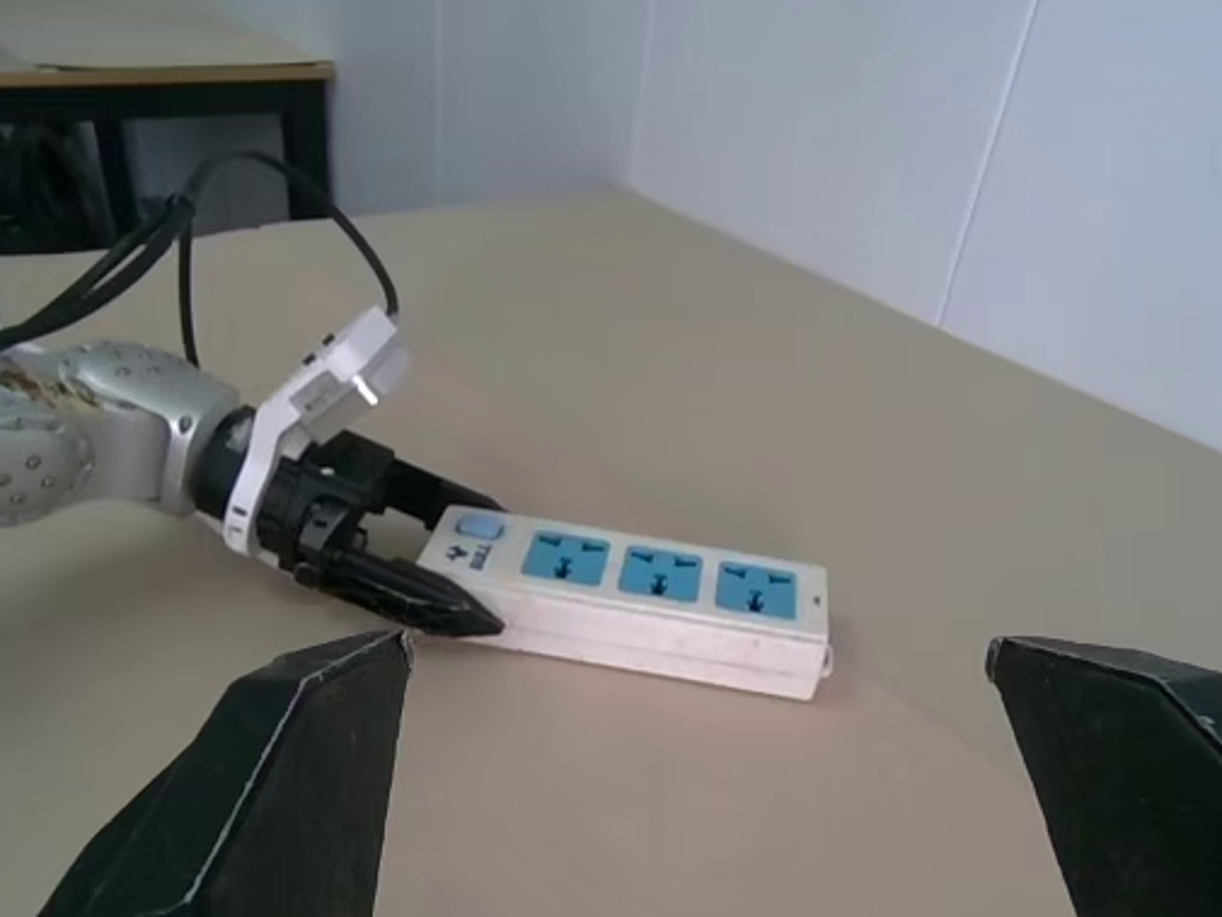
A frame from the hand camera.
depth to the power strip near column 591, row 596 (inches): 15.7
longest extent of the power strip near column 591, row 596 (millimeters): 170
